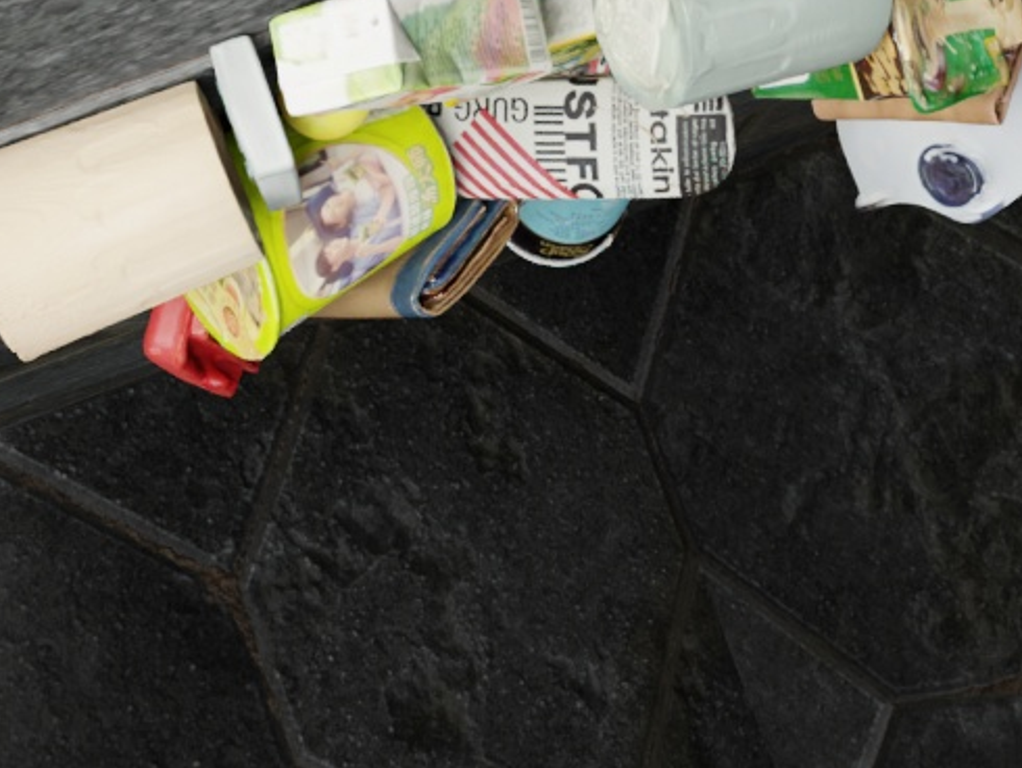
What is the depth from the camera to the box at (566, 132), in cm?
97.9
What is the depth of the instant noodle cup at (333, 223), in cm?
93.5
